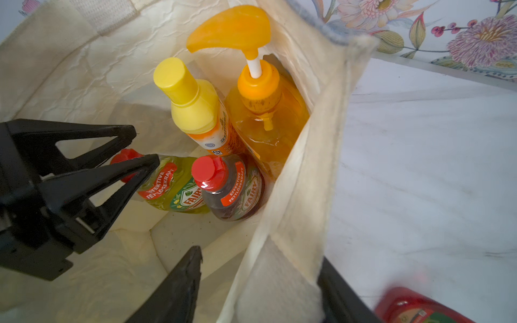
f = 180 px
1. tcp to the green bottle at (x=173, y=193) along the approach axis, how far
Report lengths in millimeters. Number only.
112
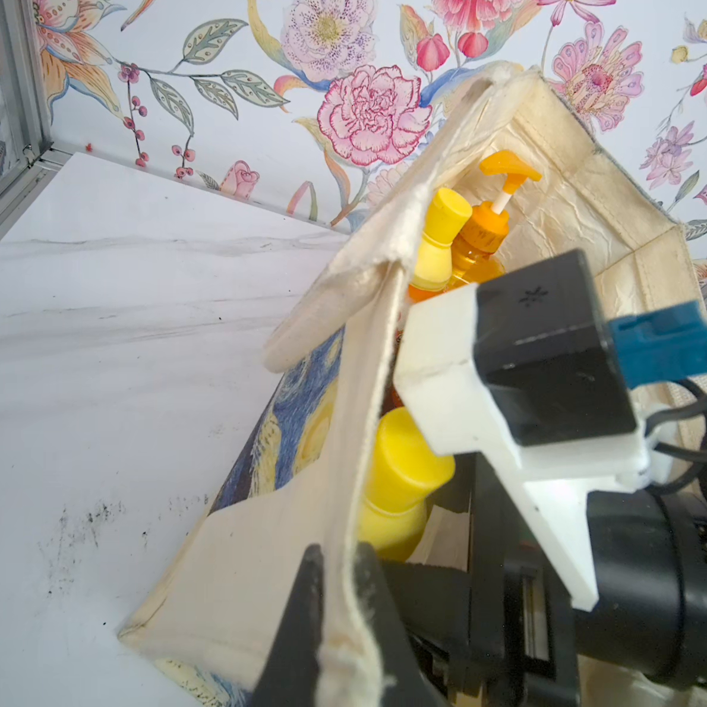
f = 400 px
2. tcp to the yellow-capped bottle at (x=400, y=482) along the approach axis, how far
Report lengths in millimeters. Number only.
32
